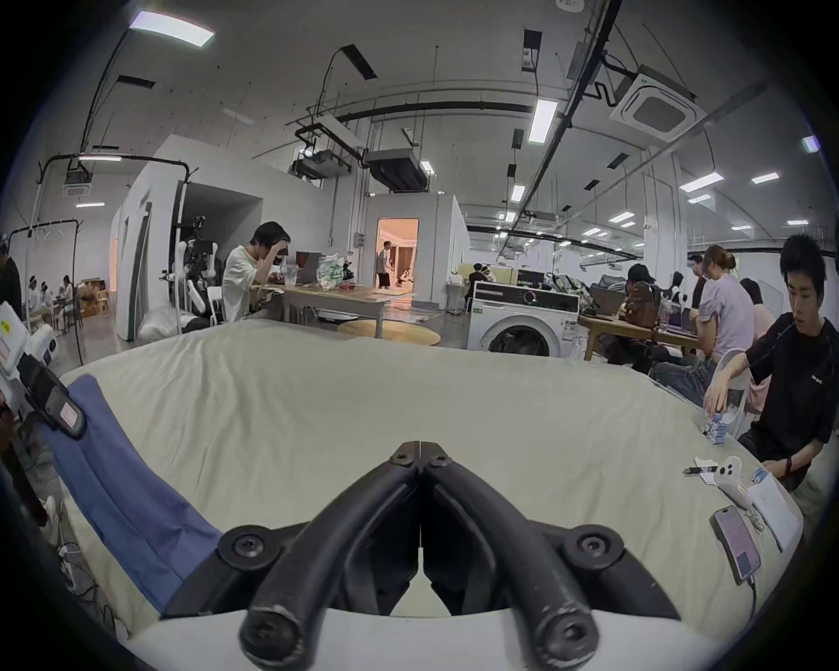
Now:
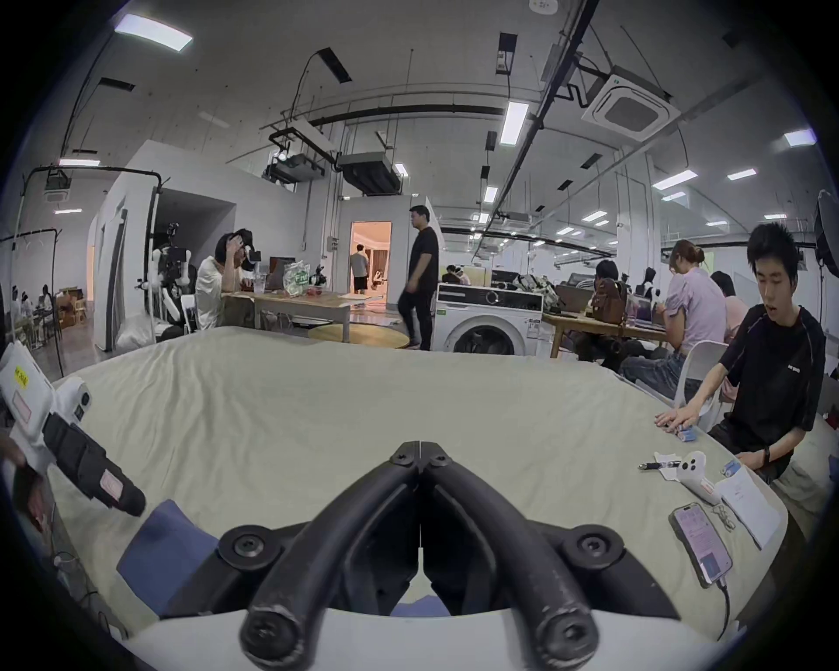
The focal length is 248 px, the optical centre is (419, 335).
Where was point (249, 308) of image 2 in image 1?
[277, 301]
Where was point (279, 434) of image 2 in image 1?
[326, 435]
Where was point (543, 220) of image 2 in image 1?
[570, 220]
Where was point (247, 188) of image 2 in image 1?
[274, 183]
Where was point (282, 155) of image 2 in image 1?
[308, 151]
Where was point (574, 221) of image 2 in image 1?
[601, 222]
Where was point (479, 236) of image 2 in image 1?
[504, 235]
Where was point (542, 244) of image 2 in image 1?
[567, 244]
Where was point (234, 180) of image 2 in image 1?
[260, 175]
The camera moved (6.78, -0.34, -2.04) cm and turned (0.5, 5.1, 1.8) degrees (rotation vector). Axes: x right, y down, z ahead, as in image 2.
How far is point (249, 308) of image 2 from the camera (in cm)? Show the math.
In image 1: (277, 301)
Lens distortion: too large to triangulate
Depth ≈ 151.1 cm
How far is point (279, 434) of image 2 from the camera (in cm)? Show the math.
In image 1: (326, 435)
Lens distortion: too large to triangulate
Depth ≈ 37.8 cm
